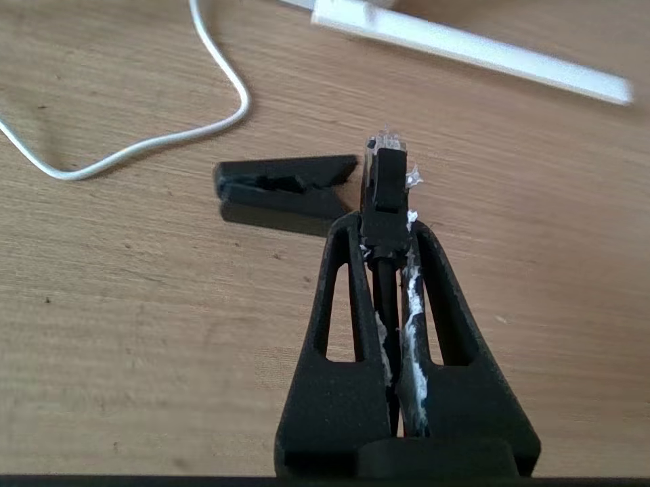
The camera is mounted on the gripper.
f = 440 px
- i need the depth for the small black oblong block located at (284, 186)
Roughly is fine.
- The small black oblong block located at (284, 186) sits about 17 cm away.
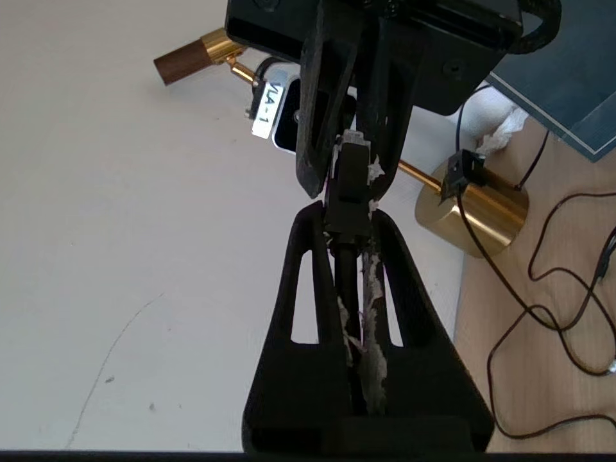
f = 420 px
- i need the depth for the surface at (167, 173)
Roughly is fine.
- The surface at (167, 173) sits about 50 cm away.
